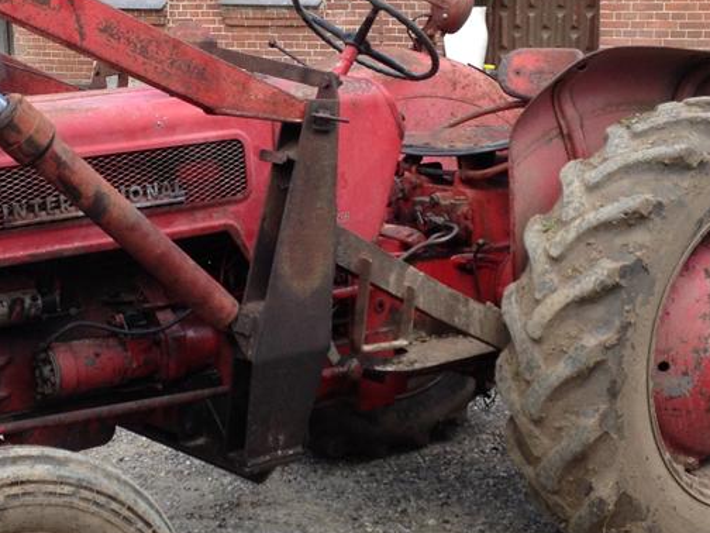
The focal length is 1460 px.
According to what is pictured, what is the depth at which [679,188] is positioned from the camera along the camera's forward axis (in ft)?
11.1

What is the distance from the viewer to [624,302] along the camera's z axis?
10.7 ft

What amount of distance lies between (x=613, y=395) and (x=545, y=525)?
2.98 ft

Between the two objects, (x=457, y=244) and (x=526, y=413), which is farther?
(x=457, y=244)

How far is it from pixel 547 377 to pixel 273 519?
1233mm

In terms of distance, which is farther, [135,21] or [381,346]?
[381,346]

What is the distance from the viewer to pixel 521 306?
3.33 metres

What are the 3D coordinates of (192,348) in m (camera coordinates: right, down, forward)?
(-0.38, 0.19, 3.35)

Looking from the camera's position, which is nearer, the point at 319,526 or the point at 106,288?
the point at 106,288

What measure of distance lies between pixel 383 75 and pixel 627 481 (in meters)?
1.29

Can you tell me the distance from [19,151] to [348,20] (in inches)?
408

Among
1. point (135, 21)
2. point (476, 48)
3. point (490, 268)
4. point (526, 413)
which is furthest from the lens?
point (476, 48)

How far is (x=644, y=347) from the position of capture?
333cm

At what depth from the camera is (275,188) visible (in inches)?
125

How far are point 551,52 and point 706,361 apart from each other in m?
1.16

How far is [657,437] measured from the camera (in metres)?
3.45

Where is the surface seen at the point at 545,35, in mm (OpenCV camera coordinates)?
(1602, -1941, 12434)

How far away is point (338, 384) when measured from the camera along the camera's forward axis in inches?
146

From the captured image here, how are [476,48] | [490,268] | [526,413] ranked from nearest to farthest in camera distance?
1. [526,413]
2. [490,268]
3. [476,48]

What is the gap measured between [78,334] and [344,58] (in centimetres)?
95

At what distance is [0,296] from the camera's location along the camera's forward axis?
3101mm

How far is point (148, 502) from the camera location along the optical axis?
2798mm

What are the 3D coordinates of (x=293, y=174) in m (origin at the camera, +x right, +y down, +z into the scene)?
(-0.13, -0.20, 3.15)
